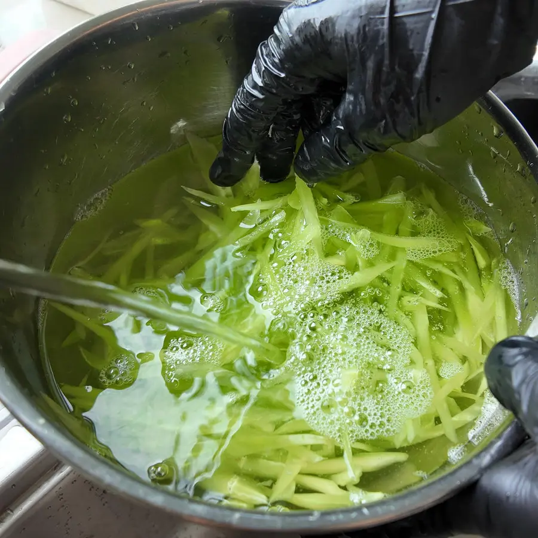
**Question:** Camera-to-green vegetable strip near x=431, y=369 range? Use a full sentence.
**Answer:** In this image, the depth of the green vegetable strip near x=431, y=369 is roughly 36.5cm.

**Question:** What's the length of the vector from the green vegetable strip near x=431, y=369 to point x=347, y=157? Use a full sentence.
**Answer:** The real-world distance between the green vegetable strip near x=431, y=369 and point x=347, y=157 is approximately 10.6cm.

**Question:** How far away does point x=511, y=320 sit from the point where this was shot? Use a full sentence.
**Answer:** From where the picture was taken, point x=511, y=320 is about 38.1cm away.

